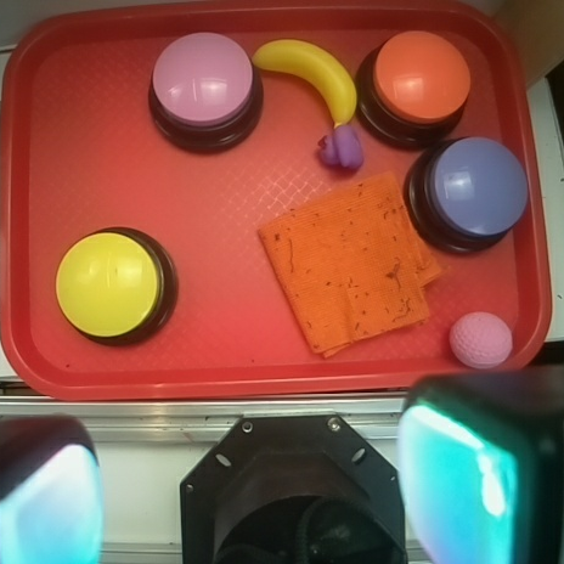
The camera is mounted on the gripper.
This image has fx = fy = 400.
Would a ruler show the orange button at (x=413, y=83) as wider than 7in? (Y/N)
N

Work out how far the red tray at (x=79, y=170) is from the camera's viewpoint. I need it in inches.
about 12in

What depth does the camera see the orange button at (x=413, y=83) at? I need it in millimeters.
about 279mm

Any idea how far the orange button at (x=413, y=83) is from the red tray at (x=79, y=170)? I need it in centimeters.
about 26cm

